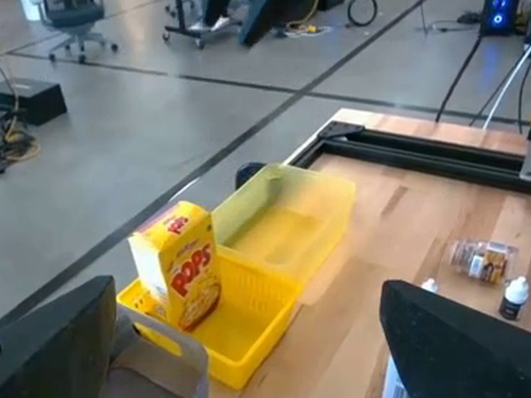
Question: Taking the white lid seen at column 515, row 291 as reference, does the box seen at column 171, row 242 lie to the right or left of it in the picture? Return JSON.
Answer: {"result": "left"}

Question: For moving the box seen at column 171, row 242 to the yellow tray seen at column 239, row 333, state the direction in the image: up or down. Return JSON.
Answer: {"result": "down"}

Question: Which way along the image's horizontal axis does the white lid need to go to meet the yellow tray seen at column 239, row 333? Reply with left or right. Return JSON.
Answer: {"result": "left"}

